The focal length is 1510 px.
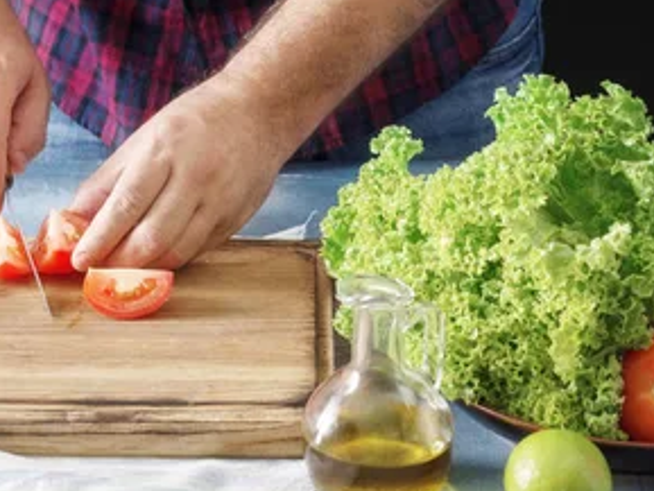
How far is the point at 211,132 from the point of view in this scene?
159 centimetres

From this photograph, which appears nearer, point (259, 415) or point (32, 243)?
point (259, 415)

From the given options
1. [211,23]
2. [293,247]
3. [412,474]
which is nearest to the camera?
[412,474]

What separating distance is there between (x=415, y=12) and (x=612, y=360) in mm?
631

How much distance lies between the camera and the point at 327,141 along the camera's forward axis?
6.75 ft

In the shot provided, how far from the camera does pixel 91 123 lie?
2.17 metres

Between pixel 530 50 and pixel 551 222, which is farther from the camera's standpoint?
pixel 530 50

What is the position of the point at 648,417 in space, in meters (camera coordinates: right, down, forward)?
(0.26, 0.14, 1.24)

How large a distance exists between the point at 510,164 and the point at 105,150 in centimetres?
102

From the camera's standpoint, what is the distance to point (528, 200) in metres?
1.25

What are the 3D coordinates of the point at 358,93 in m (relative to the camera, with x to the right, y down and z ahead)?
(0.04, -0.20, 2.04)

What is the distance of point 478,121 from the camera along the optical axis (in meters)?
2.14

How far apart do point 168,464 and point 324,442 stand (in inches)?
6.5

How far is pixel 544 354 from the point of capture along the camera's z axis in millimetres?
1251

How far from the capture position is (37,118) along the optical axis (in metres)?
1.66

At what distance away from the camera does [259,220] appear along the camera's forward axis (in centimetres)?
184

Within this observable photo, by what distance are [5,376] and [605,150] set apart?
580mm

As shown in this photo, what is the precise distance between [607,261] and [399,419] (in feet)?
0.68

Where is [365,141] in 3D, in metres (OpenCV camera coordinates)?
(0.05, -0.14, 2.08)

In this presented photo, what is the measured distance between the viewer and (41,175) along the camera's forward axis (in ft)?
6.45

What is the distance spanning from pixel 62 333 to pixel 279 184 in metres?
0.54

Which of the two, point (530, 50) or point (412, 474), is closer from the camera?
point (412, 474)

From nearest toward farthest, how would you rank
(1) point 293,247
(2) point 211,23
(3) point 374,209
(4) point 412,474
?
(4) point 412,474
(3) point 374,209
(1) point 293,247
(2) point 211,23
